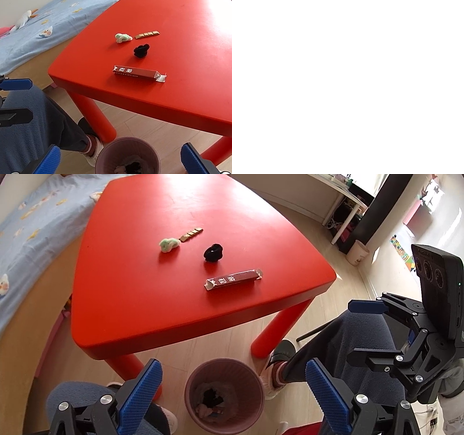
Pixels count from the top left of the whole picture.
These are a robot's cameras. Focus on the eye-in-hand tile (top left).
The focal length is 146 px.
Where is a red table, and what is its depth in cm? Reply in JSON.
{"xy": [202, 84], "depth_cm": 21.3}
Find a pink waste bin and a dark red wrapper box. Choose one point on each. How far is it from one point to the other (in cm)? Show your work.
Pink waste bin: at (128, 167), depth ~ 59.2 cm
Dark red wrapper box: at (138, 73), depth ~ 23.6 cm
Difference across the image ~ 32.7 cm
Depth difference = 59.2 - 23.6 = 35.6 cm
Distance = sqrt(difference across the image**2 + depth difference**2) = sqrt(32.7**2 + 35.6**2) = 48.3 cm
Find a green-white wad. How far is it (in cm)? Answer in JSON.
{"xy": [123, 37], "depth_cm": 31.0}
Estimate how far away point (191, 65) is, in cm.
23.9
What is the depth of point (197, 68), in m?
0.232
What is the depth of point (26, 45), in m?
0.636
